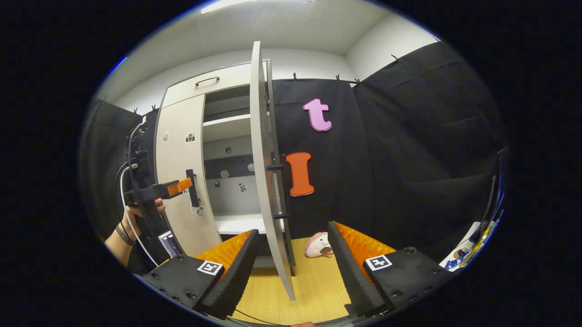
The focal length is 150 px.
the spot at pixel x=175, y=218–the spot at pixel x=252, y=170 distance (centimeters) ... 20
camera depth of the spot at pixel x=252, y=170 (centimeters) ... 31
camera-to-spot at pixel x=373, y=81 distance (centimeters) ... 32
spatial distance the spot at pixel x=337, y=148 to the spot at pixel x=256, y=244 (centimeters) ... 36
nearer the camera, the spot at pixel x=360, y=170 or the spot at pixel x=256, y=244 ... spot at pixel x=256, y=244
